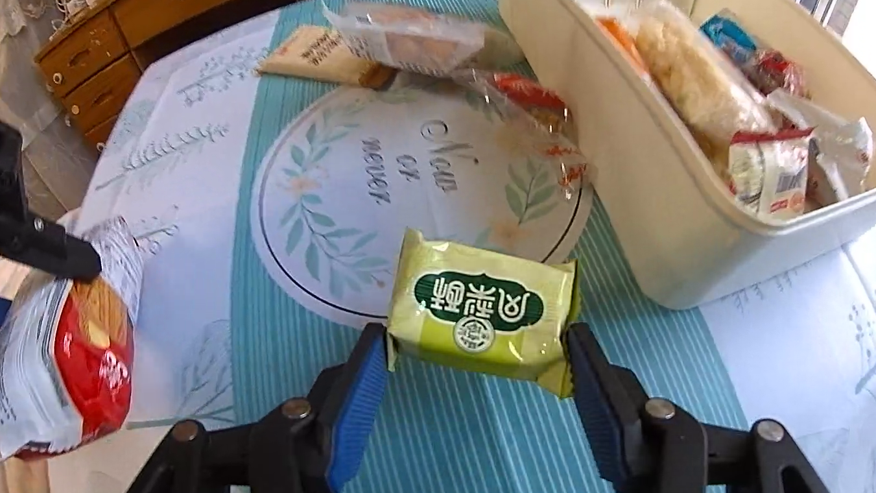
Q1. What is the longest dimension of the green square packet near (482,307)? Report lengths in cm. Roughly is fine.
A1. Approx. 5 centimetres

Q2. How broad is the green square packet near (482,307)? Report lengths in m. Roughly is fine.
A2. Approx. 0.04 metres

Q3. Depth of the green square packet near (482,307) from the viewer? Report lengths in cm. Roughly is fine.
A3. Approx. 12 centimetres

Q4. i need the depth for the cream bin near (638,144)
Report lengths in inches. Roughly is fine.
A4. Approx. 6 inches

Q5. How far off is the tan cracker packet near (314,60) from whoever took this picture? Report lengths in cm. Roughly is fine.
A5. Approx. 28 centimetres

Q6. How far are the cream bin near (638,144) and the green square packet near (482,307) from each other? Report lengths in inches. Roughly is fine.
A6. Approx. 4 inches

